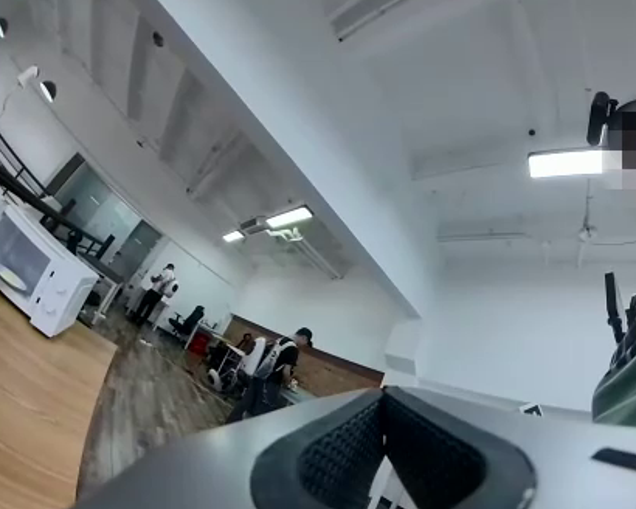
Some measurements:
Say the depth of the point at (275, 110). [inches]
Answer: 55.5
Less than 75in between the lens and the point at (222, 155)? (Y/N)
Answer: N
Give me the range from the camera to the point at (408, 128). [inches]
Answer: 82.9
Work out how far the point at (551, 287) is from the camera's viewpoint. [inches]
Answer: 67.0
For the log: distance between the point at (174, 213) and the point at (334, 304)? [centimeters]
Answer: 470.3
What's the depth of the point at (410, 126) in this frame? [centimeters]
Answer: 208.4
